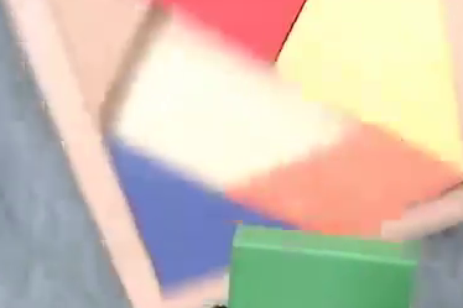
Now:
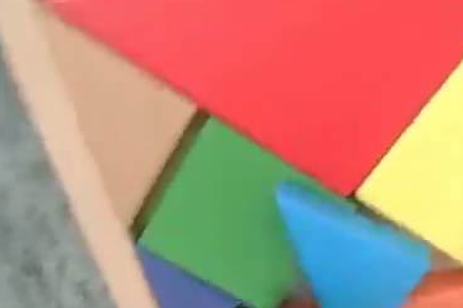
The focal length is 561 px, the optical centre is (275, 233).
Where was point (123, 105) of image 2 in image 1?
[92, 13]
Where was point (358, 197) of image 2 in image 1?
[275, 62]
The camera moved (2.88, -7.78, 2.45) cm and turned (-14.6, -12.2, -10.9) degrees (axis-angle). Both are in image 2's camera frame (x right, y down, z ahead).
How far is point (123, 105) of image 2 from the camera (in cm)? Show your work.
Same point in image 1: (92, 13)
Lens distortion: small
Without the rotation = (92, 13) rotated by (14.6, 12.2, 10.9) degrees = (263, -185)
Shift in y = -185 - 105 = -290 px
Pixels from centre = -185 - 233 = -418 px
Depth = (focal length * move down - pixels from centre * move ahead) / shift = (561 * (-7.78) - (-418) * 2.45) / (-290) = (-4364.58 - (-1024.1)) / (-290) = -3340.48 / (-290) = 11.5 cm
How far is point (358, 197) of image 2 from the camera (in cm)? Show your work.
Same point in image 1: (275, 62)
Lens distortion: small
Without the rotation = (275, 62) rotated by (14.6, 12.2, 10.9) degrees = (457, -104)
Shift in y = -104 - 197 = -301 px
Pixels from centre = -104 - 233 = -337 px
Depth = (focal length * move down - pixels from centre * move ahead) / shift = (561 * (-7.78) - (-337) * 2.45) / (-301) = (-4364.58 - (-825.65)) / (-301) = -3538.93 / (-301) = 11.8 cm
